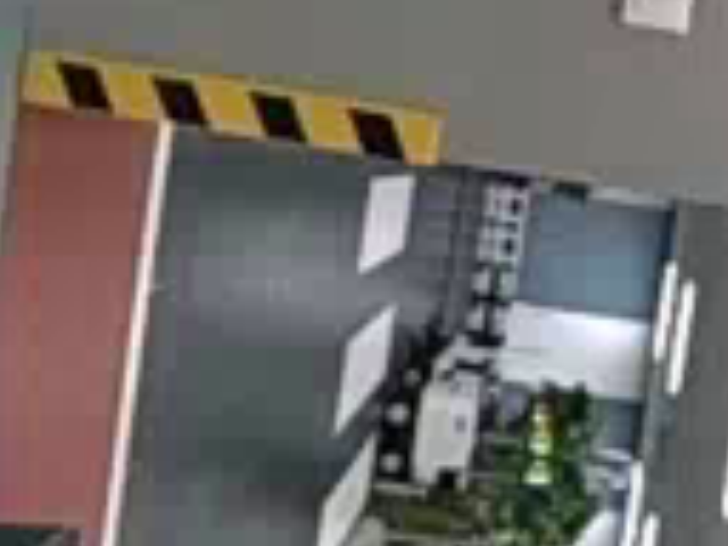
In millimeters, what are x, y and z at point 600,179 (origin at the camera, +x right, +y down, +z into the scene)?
(437, -173, 2225)

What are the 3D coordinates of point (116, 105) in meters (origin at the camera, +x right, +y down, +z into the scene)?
(-0.455, -0.319, 2.377)

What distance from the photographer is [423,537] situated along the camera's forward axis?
9.18 meters

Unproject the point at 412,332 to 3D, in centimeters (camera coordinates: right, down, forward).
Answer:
(44.7, 49.9, 1060.0)

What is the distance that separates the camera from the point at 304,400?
6050 mm

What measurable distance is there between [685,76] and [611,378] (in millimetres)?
12389

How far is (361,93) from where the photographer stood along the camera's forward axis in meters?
2.29

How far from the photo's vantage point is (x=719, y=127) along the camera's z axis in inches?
85.86

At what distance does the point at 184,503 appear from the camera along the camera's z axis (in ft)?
13.78

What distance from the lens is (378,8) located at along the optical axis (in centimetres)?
227.2

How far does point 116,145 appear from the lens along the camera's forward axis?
10.151 ft

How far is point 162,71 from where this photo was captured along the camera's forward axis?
2.35 m

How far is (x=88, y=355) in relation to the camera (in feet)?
10.29
